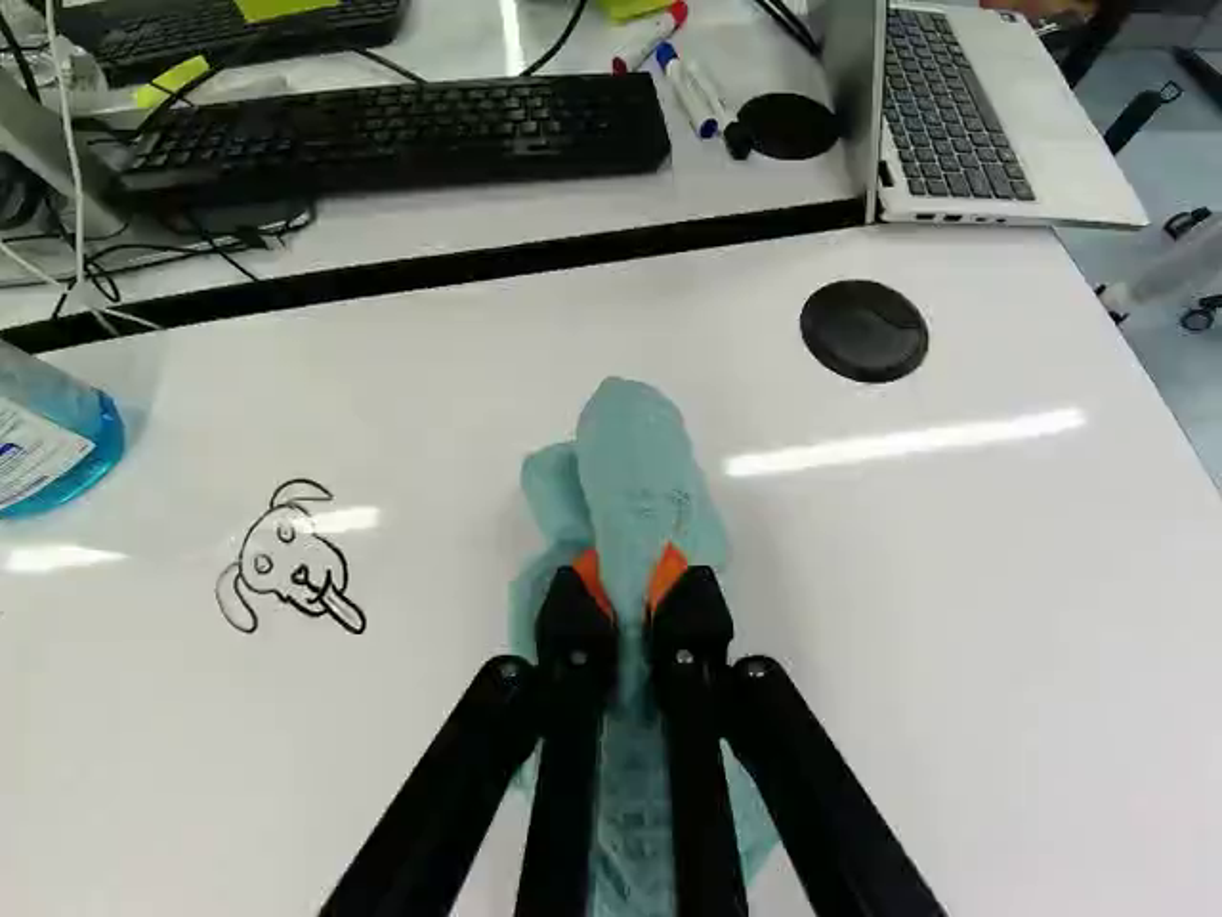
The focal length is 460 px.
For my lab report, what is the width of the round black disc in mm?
Around 93 mm
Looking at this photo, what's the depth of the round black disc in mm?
Around 328 mm
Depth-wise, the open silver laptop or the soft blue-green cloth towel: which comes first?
The soft blue-green cloth towel
